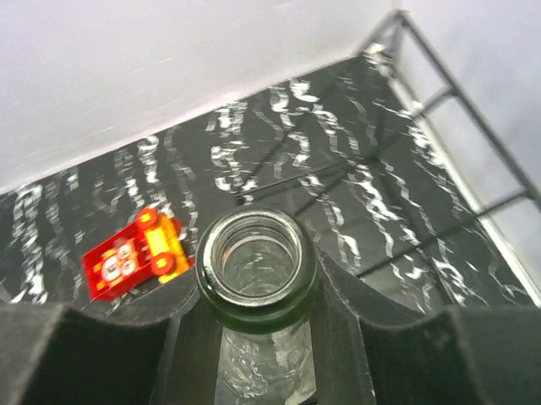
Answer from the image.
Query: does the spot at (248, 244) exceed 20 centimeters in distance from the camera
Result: no
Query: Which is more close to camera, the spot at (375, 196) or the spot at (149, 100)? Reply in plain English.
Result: It looks like the spot at (375, 196) is nearer.
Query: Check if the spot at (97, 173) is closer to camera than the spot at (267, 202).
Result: no
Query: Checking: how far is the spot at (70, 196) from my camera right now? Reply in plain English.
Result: Somewhere near 51.2 centimeters.
